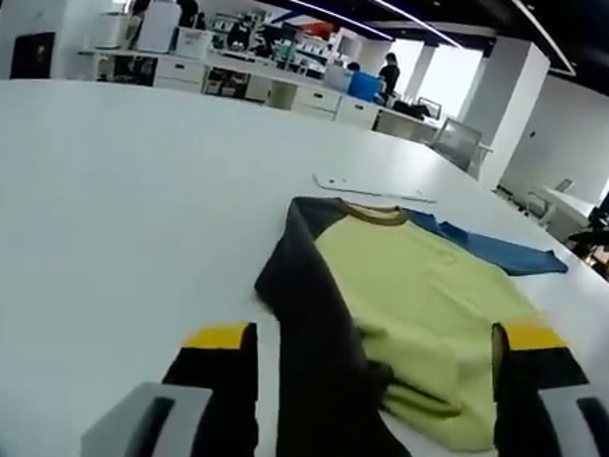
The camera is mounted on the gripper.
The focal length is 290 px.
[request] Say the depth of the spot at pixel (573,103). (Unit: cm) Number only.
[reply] 286.7
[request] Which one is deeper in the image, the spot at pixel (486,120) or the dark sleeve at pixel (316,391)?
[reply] spot at pixel (486,120)
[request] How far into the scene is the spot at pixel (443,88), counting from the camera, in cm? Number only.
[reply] 472.5
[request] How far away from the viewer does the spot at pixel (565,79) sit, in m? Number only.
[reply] 2.920
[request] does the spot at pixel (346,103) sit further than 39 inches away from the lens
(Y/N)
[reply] Y
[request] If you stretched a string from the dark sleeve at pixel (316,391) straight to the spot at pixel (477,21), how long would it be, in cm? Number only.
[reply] 524.4
